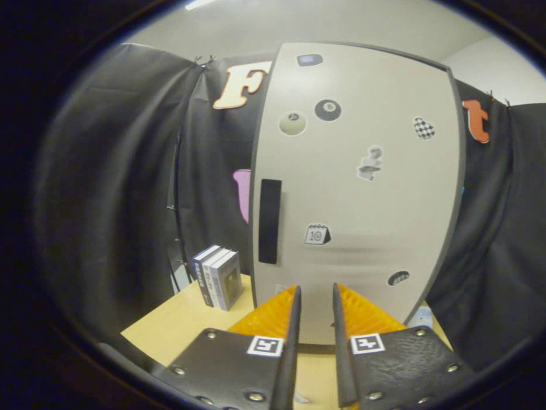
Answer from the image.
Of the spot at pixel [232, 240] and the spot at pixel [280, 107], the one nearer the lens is the spot at pixel [280, 107].
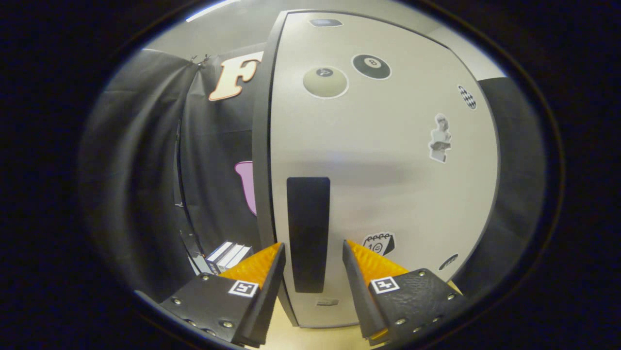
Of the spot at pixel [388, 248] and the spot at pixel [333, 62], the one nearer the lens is the spot at pixel [333, 62].
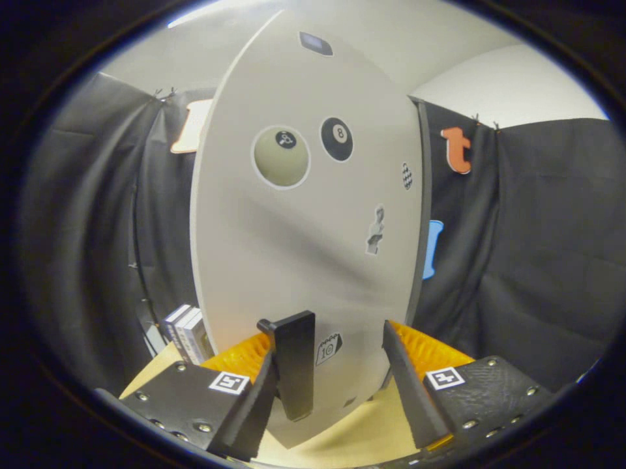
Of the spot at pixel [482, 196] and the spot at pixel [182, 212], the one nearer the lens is the spot at pixel [182, 212].
